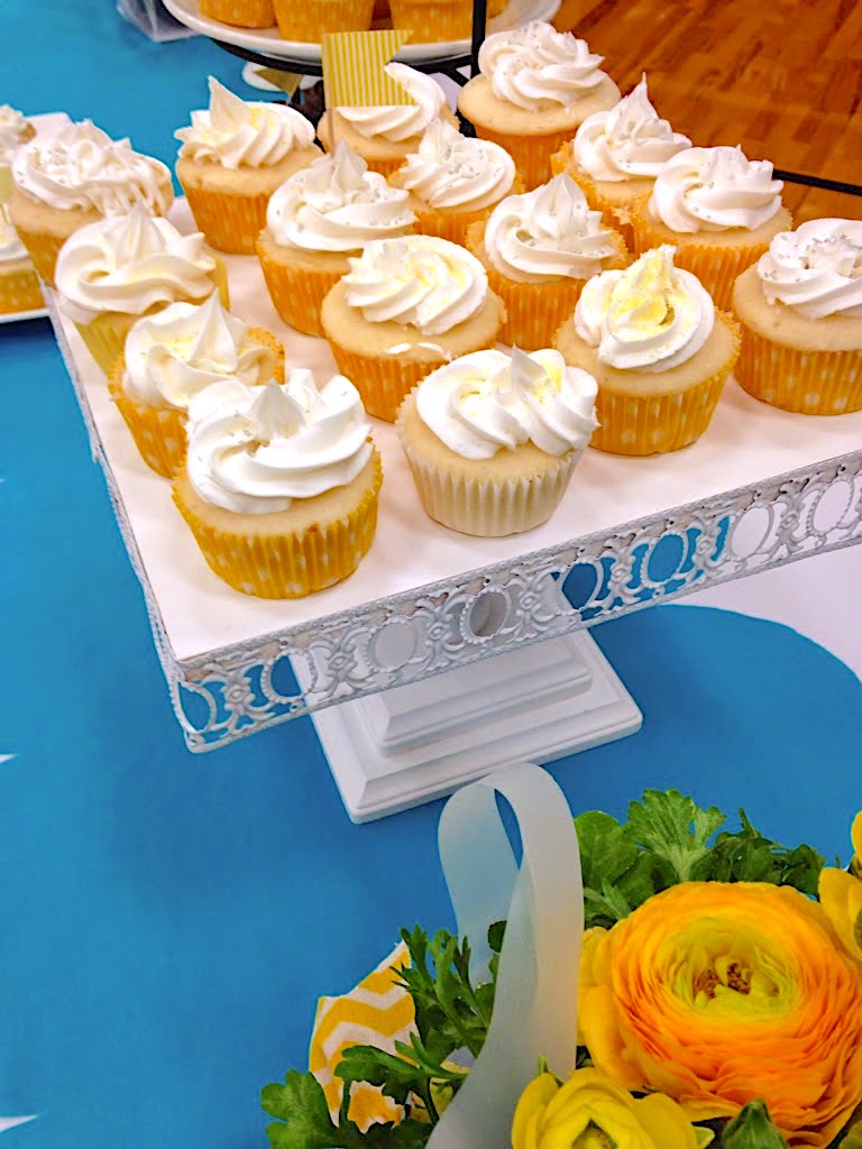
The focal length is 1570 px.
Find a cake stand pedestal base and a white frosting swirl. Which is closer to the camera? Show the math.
Cake stand pedestal base: at (473, 723), depth ≈ 69.4 cm
White frosting swirl: at (275, 441), depth ≈ 53.5 cm
Compare the depths: 53.5 < 69.4
Answer: white frosting swirl
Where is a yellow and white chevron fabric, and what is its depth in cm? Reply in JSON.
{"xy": [361, 1027], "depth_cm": 50.1}
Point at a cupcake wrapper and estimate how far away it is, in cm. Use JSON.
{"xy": [289, 552], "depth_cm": 52.4}
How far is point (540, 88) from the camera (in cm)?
74.0
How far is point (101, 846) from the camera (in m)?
0.657
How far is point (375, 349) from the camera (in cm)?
60.5
